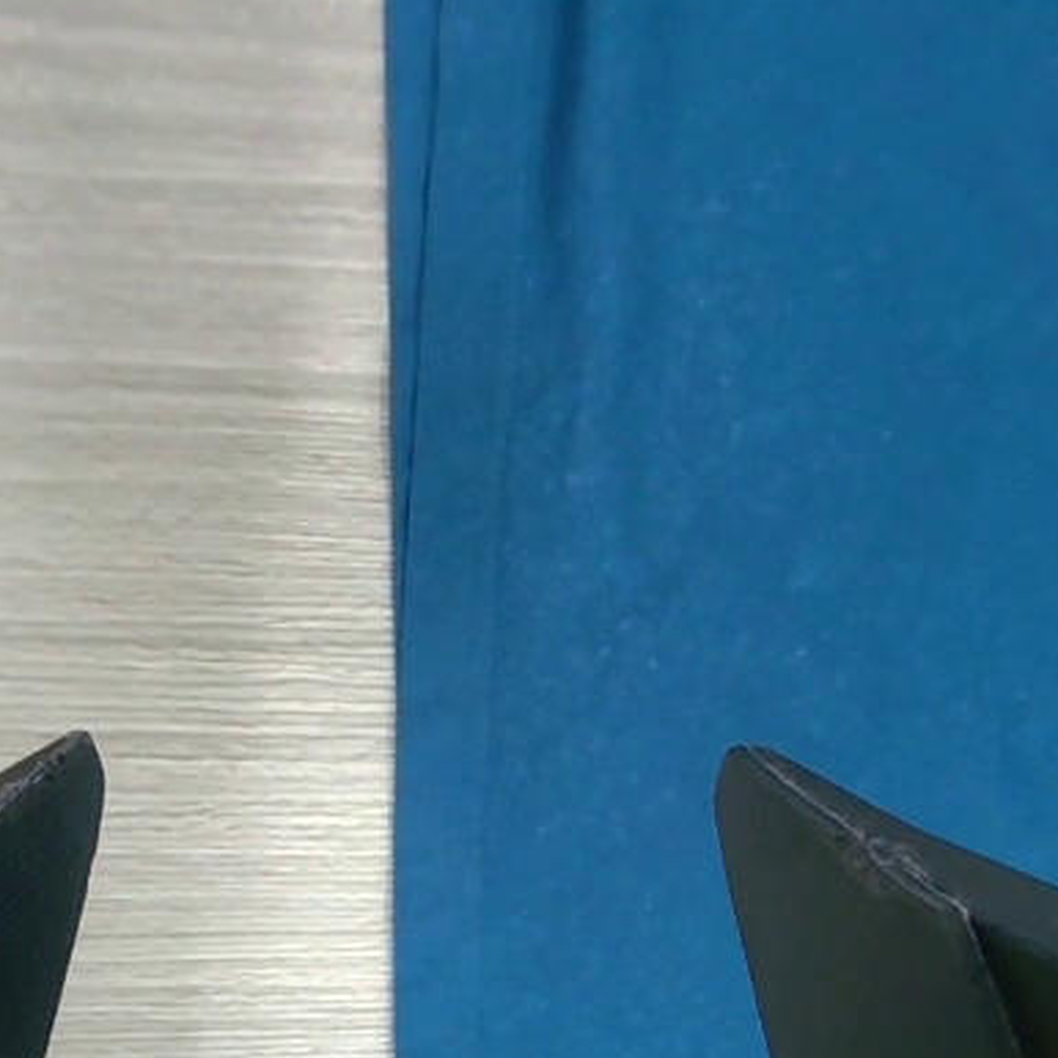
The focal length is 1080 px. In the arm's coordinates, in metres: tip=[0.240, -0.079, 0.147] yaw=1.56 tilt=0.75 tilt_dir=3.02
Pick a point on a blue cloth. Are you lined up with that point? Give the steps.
Blue cloth: at (864, 320)
Spot straight below the gripper: (370, 636)
Offset right in the picture ≈ 0.133 m
Offset up in the picture ≈ 0.083 m
Picture right, in the arm's axes = (cos(yaw), sin(yaw)) = (cos(1.56), sin(1.56)) = (0.011, 1.000)
Picture up, in the arm's axes = (-sin(yaw), cos(yaw)) = (-1.000, 0.011)
Move = offset right × picture right + offset up × picture up = 0.133 × (0.011, 1.000) + 0.083 × (-1.000, 0.011) = (-0.082, 0.134) m
Target = tip + move = (0.240, -0.079) + (-0.082, 0.134) = (0.158, 0.055) m
Distance to move = √((-0.082)² + 0.134²) = 0.157 m
Lined up (within 0.02 m)? 0.157 ≥ 0.02, so no
